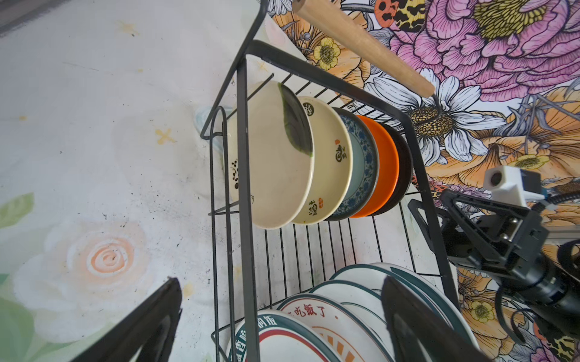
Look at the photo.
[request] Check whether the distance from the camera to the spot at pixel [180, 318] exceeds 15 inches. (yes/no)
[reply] no
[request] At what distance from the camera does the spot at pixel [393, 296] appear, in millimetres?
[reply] about 89 millimetres
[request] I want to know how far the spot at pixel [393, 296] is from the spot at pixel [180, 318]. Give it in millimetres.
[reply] about 227 millimetres
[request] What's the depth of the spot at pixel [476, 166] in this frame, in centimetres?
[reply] about 54.4 centimetres
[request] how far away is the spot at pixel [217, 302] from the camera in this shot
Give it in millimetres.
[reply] about 245 millimetres
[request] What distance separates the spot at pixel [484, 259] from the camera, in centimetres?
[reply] about 24.8 centimetres
